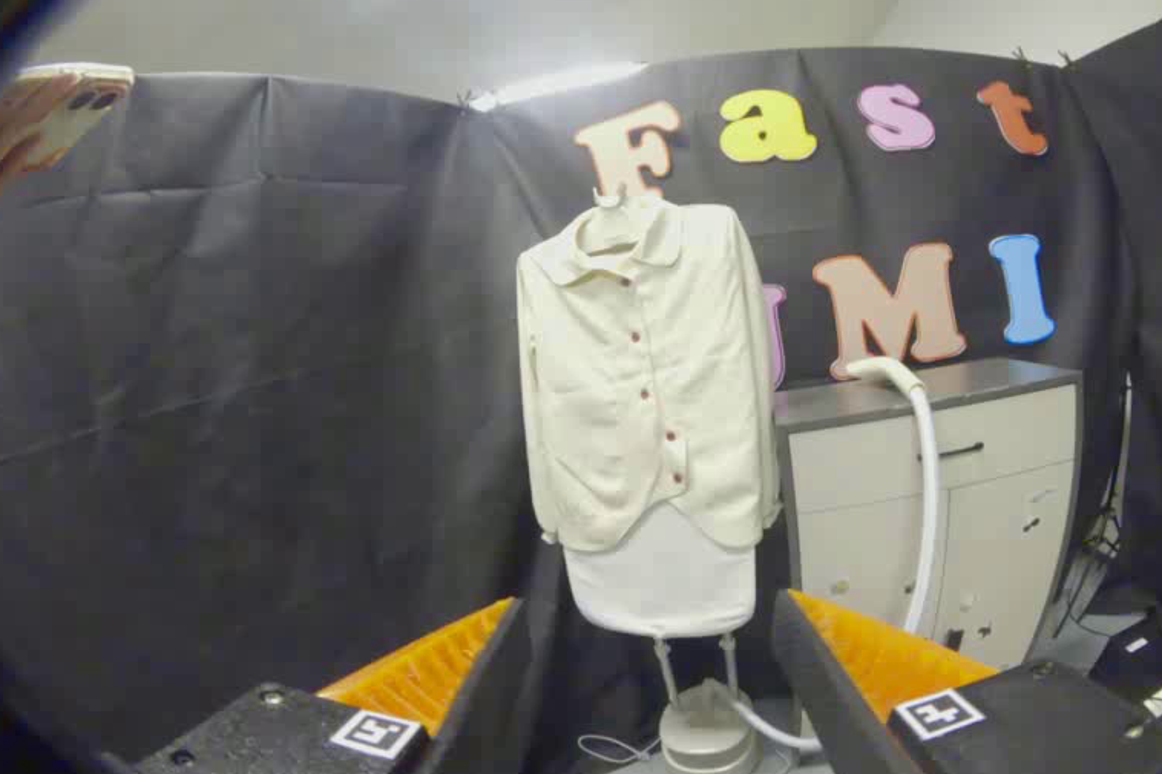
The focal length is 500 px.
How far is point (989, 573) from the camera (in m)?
0.699
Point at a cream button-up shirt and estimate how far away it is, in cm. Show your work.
Location: (644, 324)
Edge pixels: (521, 384), (771, 370)
Span in pixels = √((771 - 521)² + (384 - 370)²) = 250 px
True span ≈ 42.4 cm
Depth = focal length · true span / span in pixels = 500 · 42.4 / 250 = 84.8 cm
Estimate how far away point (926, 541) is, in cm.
62.8
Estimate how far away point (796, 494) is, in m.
0.736
